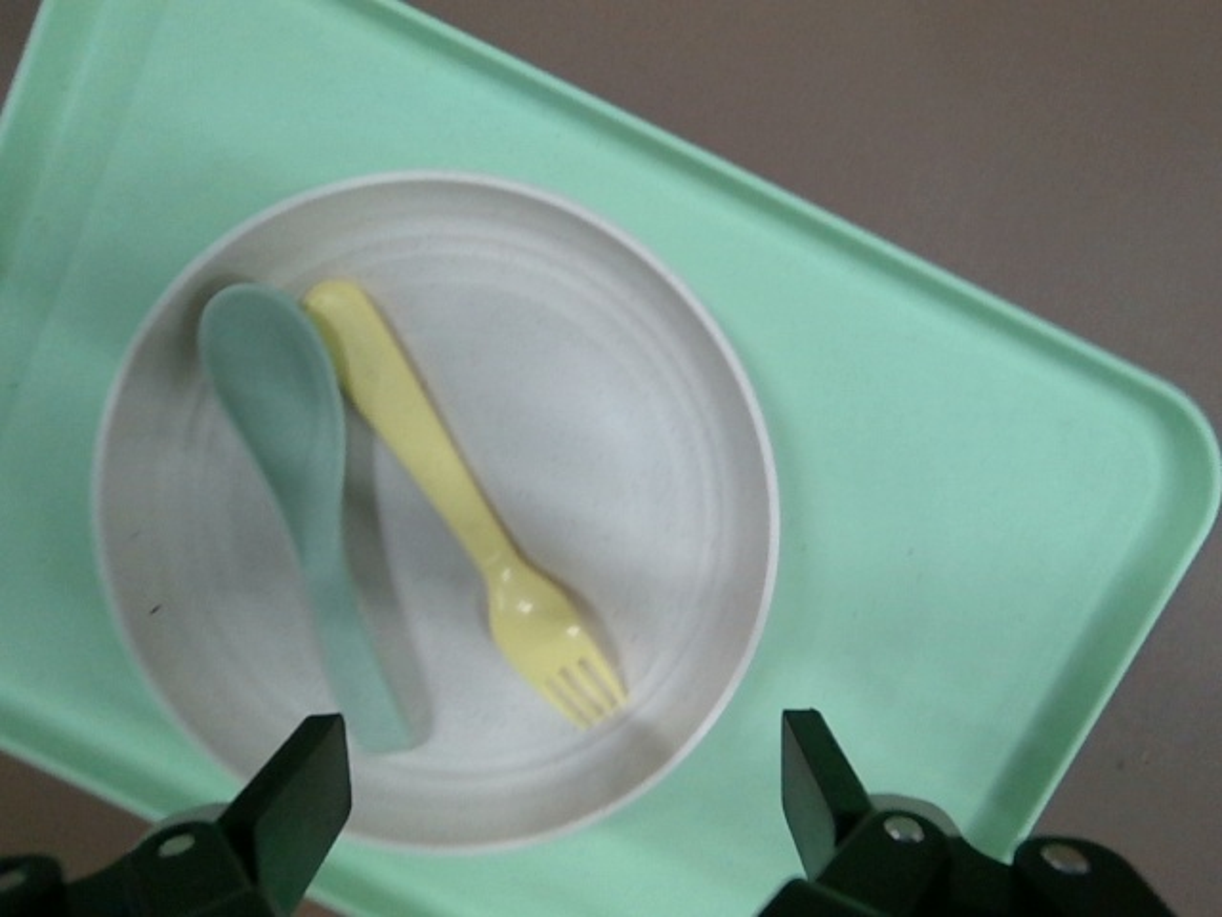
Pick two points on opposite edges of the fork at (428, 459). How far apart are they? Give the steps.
Real size ≈ 15.9 cm
Edge pixels: (317, 287), (600, 723)
Size in the image = √((600 − 317)² + (723 − 287)²) = 520 px
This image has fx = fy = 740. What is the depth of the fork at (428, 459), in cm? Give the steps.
Depth = focal length × real size / size in the image = 740 × 15.9 / 520 = 22.6 cm
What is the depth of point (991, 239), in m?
0.225
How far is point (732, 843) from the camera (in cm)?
24.4
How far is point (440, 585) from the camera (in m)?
0.236
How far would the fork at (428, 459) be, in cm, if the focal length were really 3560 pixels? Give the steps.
Depth = focal length × real size / size in the image = 3560 × 15.9 / 520 = 108.9 cm
